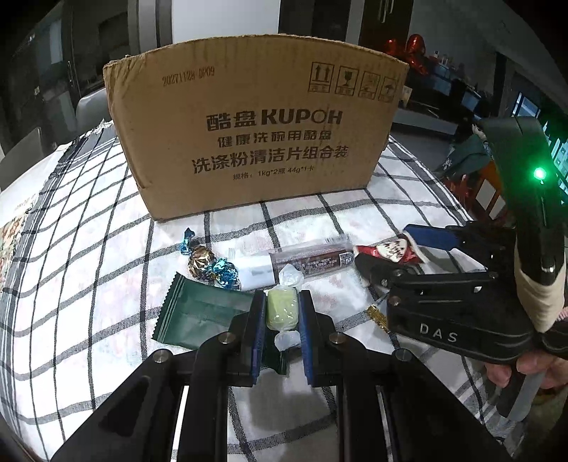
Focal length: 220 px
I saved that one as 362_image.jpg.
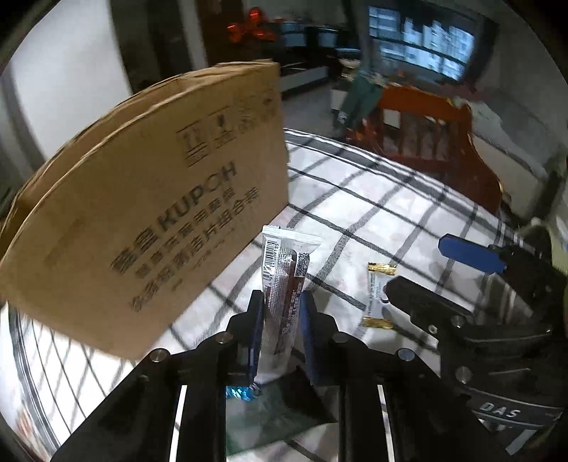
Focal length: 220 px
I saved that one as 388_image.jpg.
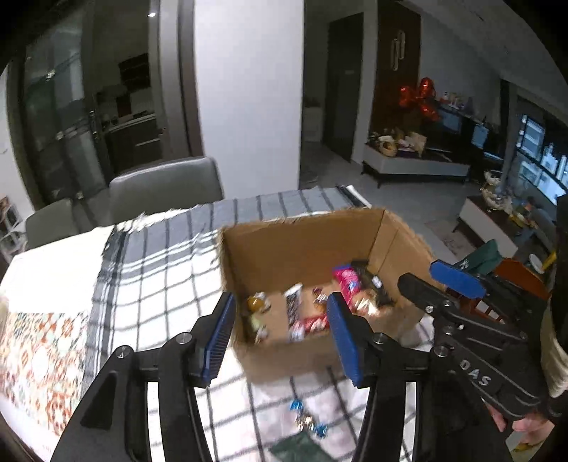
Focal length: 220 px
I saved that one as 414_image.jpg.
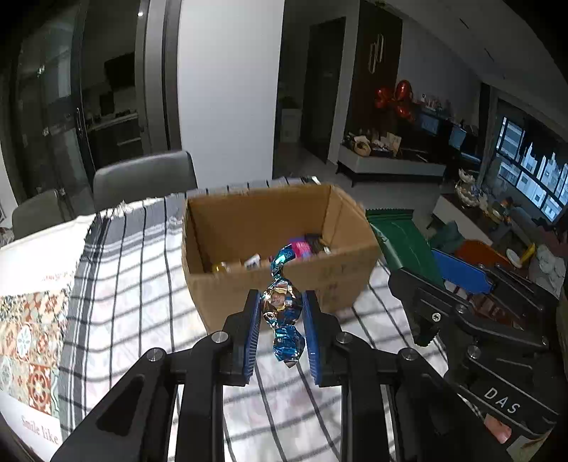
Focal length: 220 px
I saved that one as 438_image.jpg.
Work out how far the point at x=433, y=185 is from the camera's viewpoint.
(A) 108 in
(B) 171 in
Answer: (A) 108 in
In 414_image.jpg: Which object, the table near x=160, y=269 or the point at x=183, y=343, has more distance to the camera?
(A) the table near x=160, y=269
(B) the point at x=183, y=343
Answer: (A) the table near x=160, y=269
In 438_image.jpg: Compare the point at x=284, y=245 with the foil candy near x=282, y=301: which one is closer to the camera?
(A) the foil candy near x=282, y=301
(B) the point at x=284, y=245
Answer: (A) the foil candy near x=282, y=301
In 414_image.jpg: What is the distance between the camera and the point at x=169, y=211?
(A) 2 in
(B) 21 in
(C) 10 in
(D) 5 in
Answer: (B) 21 in
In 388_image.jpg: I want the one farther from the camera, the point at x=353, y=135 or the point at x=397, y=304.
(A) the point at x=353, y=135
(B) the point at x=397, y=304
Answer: (A) the point at x=353, y=135
